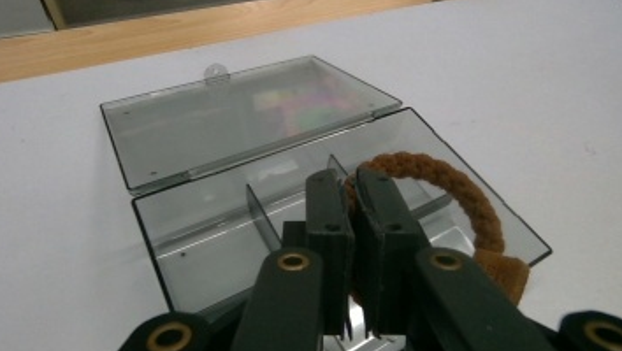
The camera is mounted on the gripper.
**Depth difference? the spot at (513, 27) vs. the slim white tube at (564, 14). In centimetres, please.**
This image doesn't seem to have a slim white tube in it.

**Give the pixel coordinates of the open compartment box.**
(199, 223)

